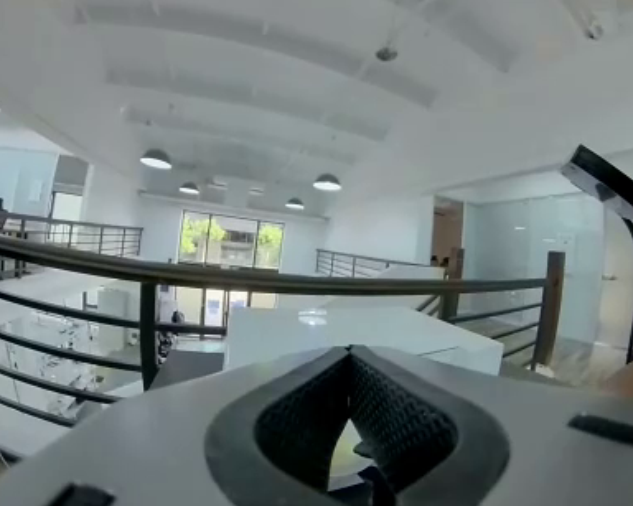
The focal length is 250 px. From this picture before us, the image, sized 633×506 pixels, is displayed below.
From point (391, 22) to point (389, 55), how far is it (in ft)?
3.26

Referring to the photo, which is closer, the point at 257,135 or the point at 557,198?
the point at 557,198

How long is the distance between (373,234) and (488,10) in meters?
4.72

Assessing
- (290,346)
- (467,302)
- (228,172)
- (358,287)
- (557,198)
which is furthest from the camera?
(228,172)

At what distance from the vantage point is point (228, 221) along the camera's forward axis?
707.4 centimetres

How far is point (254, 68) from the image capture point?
11.024 ft

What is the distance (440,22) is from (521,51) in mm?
1200

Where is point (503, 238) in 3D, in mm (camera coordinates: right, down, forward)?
(3682, -210, 4124)

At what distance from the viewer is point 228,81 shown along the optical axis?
372.5 centimetres

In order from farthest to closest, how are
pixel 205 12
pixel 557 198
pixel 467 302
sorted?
pixel 467 302 → pixel 557 198 → pixel 205 12

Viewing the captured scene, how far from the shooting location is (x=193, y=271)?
0.97m

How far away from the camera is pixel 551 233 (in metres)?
3.24

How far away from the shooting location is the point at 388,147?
4.62m

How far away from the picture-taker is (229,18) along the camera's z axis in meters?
2.39

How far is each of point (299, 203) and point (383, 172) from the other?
297.3cm

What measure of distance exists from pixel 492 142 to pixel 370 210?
3.53 meters

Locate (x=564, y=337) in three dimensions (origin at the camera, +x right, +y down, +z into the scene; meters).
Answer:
(4.074, 1.587, 2.960)

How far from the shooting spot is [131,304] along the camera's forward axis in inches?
254.89

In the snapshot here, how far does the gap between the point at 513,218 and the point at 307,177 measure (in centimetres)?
534.4

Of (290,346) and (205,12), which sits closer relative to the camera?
(290,346)

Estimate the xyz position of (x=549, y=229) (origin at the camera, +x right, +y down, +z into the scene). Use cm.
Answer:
(406.8, -29.2, 327.1)

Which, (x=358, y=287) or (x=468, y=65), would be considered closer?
(x=358, y=287)

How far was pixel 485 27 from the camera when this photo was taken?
68.27 inches
